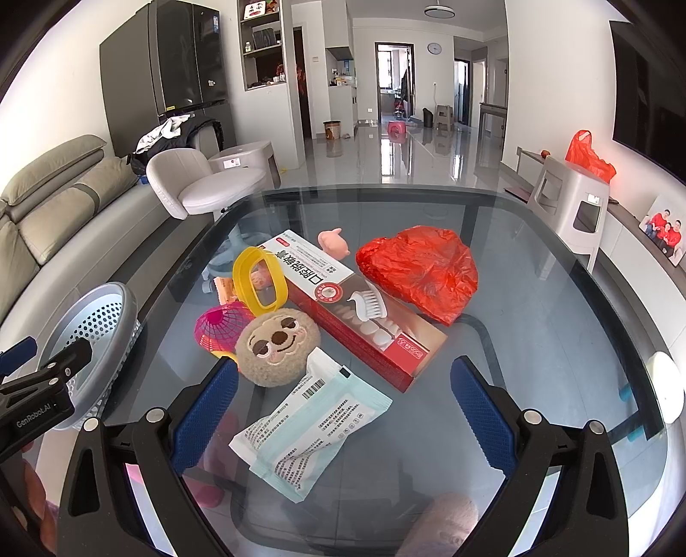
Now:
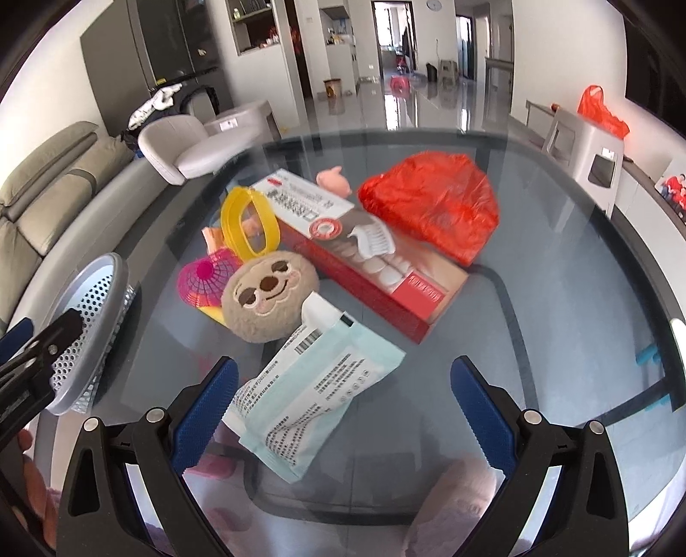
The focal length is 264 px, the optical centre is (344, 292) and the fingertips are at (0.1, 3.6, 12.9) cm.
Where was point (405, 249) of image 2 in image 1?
[395, 312]
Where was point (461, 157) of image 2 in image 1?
[448, 232]
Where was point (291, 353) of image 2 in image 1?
[299, 397]
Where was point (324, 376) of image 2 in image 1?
[326, 417]
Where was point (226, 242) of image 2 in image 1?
[236, 293]
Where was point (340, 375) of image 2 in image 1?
[339, 417]
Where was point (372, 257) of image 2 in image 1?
[367, 321]
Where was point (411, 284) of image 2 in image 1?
[399, 344]
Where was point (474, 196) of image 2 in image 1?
[457, 266]
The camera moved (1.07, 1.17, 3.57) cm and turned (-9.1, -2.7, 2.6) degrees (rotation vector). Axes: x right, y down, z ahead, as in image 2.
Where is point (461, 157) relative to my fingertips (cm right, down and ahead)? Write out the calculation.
In image 1: (448, 232)
Lens distortion: too large to triangulate
Depth by eye ≈ 17.3 cm
Right of the camera ≈ 9.2 cm
Down from the camera ≈ -10.7 cm
From the fingertips = (right, down, depth) - fingertips = (9.2, -10.7, 17.3) - (0.1, 3.6, 12.9) = (9.1, -14.3, 4.4) cm
Would the fingertips close on that exact spot? no
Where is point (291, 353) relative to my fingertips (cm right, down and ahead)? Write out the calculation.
In image 1: (299, 397)
Lens distortion: small
Without the rotation = (299, 397) rotated by (9.1, 2.7, -2.6) degrees = (317, 352)
Parallax in x = 317 - 291 = 26 px
Pixels from centre = 317 - 344 = -27 px
Depth = (focal length · move right - pixels from centre · move ahead) / parallax = (264 · 1.07 - (-27) · 3.57) / 26 = (282.48 - (-96.39)) / 26 = 378.87 / 26 = 14.6 cm
Right of the camera ≈ -3.0 cm
Down from the camera ≈ 3.5 cm
From the fingertips = (right, down, depth) - fingertips = (-3.0, 3.5, 14.6) - (0.1, 3.6, 12.9) = (-3.1, -0.1, 1.7) cm
Would the fingertips close on that exact spot? no
